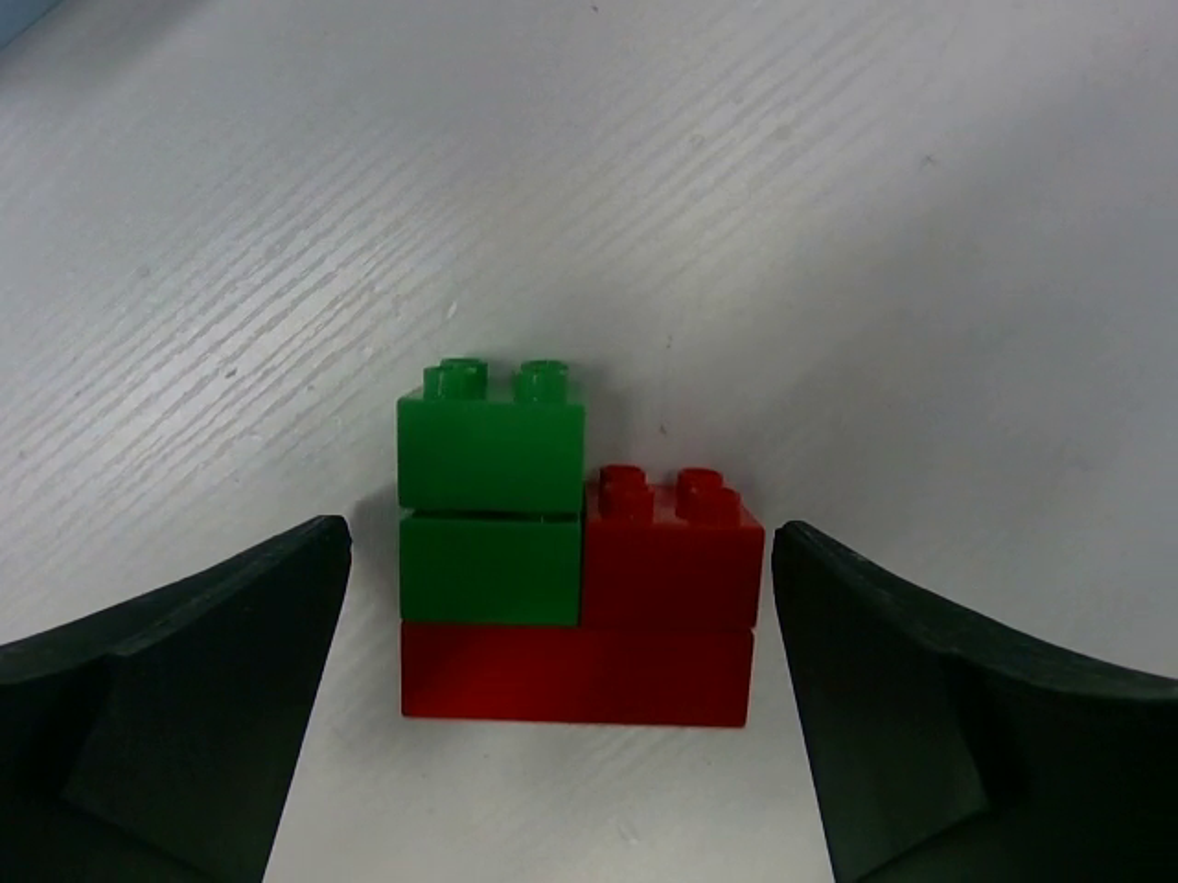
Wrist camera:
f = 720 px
Report the longest visible dimension of the square green brick @ column 508, row 571. No need to be exact.
31 millimeters
What's the end-to-end length of the long red base brick @ column 475, row 672? No need to be exact.
63 millimeters
Looking at the square green brick @ column 508, row 571, how wide is it? No need to be exact.
19 millimeters
please estimate depth for the long red base brick @ column 475, row 672
No need to be exact.
128 millimeters
